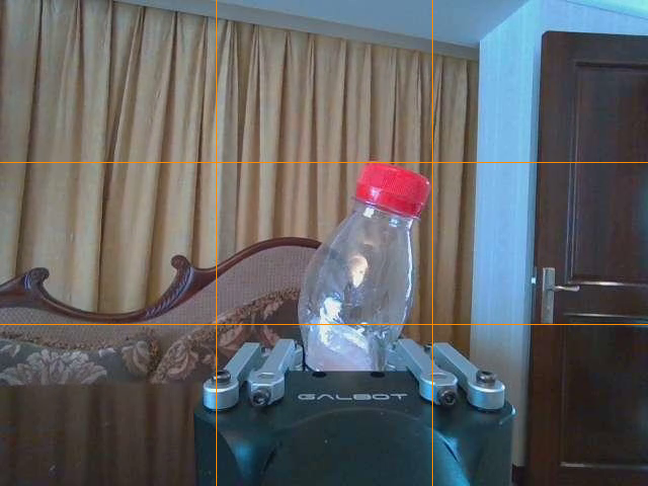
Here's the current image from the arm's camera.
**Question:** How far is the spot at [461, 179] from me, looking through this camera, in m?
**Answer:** I'd say 2.65 m.

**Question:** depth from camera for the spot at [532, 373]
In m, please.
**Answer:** Close to 1.68 m.

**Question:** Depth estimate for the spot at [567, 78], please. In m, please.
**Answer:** Depth: 1.69 m.

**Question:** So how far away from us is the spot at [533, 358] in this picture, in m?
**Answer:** About 1.68 m.

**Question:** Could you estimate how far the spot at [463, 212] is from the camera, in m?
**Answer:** The camera is 2.65 m from the spot at [463, 212].

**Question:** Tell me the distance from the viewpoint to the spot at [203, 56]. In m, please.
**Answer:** I'd estimate 2.28 m.

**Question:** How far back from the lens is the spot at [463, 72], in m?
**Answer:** Somewhere near 2.67 m.

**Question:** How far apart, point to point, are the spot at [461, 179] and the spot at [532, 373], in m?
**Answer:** It's about 1.38 m.

